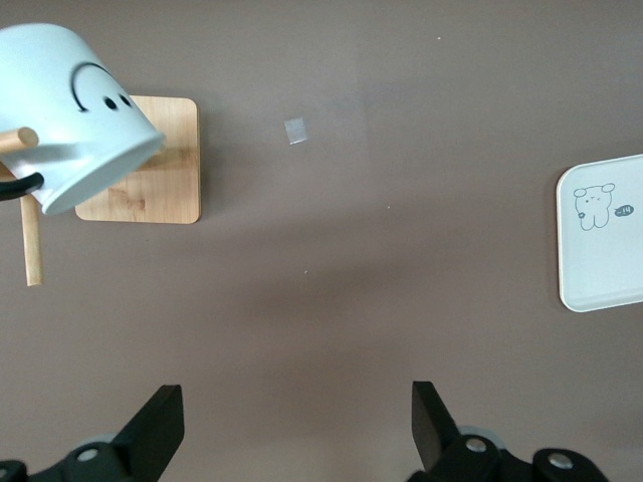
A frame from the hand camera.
Is the black handle near (12, 190) located at the right of the gripper, in this picture? True or false?
false
Is the cup near (58, 90) located at the right of the gripper, in this picture? True or false?
false
Along the approach direction, how far is the black handle near (12, 190) past the fingertips? Measure in cm. No need to be exact.
7cm
